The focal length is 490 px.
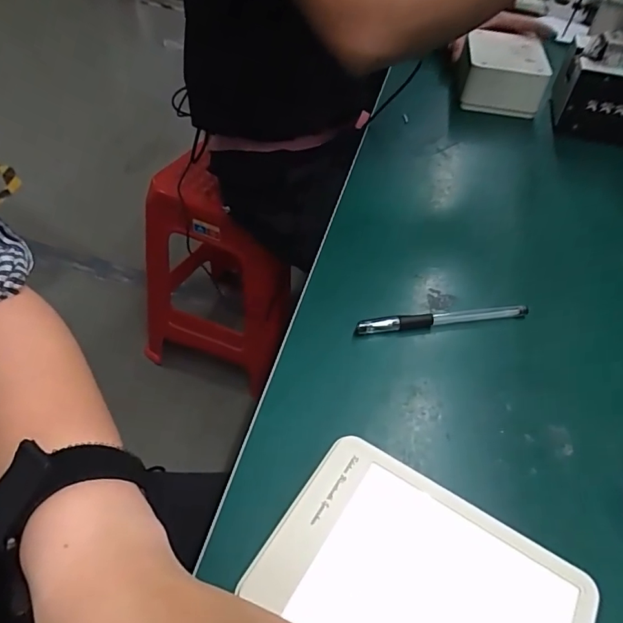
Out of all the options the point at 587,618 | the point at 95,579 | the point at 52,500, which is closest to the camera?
the point at 95,579

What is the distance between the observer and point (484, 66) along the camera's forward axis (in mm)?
635

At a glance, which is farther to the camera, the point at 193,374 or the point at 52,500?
the point at 193,374

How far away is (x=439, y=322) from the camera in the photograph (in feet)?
1.29

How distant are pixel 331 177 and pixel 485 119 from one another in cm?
23.0

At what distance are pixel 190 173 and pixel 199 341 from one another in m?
0.39

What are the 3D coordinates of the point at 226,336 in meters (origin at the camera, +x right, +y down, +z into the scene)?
(-0.190, 0.056, 1.089)

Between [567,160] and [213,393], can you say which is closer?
[567,160]

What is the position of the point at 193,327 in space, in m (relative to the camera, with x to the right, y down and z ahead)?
(-0.267, 0.036, 1.101)

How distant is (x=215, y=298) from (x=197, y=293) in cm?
5.9

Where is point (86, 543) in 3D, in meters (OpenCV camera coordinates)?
(-0.080, 0.083, 0.173)

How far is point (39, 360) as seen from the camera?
26.1 centimetres

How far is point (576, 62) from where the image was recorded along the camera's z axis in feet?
2.02

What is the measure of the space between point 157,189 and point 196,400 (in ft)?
1.74

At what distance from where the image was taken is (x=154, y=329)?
1159mm

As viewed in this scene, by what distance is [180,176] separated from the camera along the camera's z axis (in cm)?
96.0

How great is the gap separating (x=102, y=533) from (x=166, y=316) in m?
0.96

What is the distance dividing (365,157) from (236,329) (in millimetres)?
610

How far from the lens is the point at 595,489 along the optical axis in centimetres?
30.9

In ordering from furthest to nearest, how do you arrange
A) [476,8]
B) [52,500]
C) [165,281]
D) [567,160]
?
[165,281] > [567,160] > [476,8] > [52,500]

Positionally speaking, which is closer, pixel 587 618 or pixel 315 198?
pixel 587 618

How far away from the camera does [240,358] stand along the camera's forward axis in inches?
44.07

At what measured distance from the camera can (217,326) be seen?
3.546 feet
